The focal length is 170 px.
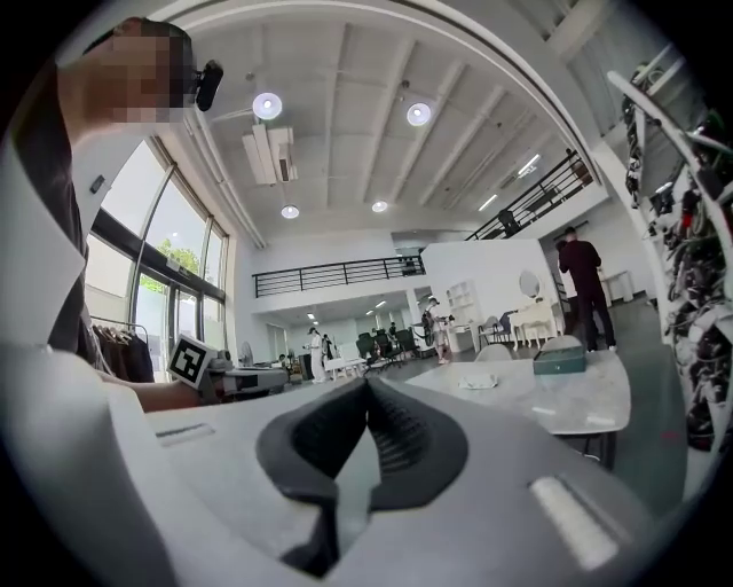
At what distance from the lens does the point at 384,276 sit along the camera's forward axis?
6351 millimetres

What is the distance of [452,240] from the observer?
833.6 cm

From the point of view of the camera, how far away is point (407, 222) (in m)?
7.30

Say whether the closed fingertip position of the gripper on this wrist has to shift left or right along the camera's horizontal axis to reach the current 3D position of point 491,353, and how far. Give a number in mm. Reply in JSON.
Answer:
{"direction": "right", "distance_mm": 1039}

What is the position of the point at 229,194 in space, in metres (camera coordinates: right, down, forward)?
(-3.459, -2.430, 3.254)

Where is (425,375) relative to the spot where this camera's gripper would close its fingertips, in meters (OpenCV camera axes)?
(0.446, 0.592, 1.105)

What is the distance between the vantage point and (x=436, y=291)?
6.03m

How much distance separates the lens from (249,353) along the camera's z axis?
10.639 ft

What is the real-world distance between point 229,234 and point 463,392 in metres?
6.12

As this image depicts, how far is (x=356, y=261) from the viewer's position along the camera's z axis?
6204mm

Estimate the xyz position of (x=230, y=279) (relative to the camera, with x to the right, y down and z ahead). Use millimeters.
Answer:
(-3697, -337, 3896)

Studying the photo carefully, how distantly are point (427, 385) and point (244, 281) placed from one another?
5.55m

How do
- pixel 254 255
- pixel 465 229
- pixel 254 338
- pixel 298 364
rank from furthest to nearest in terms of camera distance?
pixel 465 229 > pixel 298 364 > pixel 254 255 > pixel 254 338

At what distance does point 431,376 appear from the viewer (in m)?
1.16

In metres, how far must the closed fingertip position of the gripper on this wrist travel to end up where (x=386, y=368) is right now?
5.32

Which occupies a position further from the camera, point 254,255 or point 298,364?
point 298,364

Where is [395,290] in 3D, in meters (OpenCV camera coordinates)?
(0.988, -0.039, 6.152)

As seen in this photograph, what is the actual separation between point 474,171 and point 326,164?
231.28 inches

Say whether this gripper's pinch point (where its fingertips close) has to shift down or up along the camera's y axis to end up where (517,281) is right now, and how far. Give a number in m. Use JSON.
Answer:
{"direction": "up", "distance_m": 0.290}

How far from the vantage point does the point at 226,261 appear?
3.98 metres

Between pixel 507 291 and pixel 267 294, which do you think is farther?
pixel 267 294

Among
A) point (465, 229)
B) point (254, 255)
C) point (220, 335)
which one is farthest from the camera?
point (465, 229)

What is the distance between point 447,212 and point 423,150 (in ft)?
12.76

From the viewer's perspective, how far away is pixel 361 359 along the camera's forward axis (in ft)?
8.84

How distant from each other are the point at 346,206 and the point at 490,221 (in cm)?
564.3

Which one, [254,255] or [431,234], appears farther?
[431,234]

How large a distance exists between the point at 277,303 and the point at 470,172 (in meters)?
8.96
